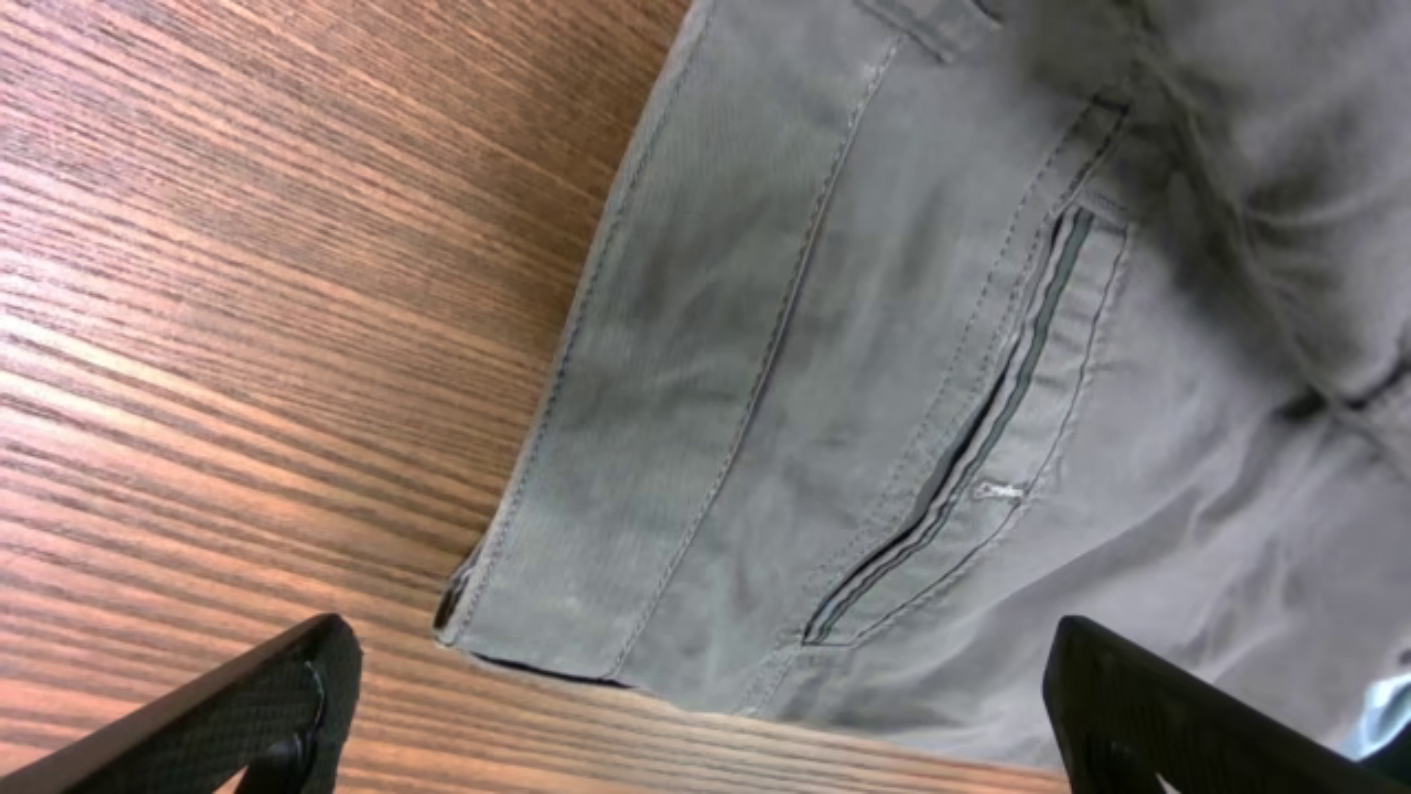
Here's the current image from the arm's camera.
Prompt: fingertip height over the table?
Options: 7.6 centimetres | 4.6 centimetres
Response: 7.6 centimetres

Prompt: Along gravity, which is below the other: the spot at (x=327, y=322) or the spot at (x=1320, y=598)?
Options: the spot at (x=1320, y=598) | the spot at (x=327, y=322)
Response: the spot at (x=327, y=322)

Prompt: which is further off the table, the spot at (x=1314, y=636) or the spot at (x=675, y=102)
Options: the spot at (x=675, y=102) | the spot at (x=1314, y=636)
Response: the spot at (x=1314, y=636)

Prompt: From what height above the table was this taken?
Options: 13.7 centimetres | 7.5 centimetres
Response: 13.7 centimetres

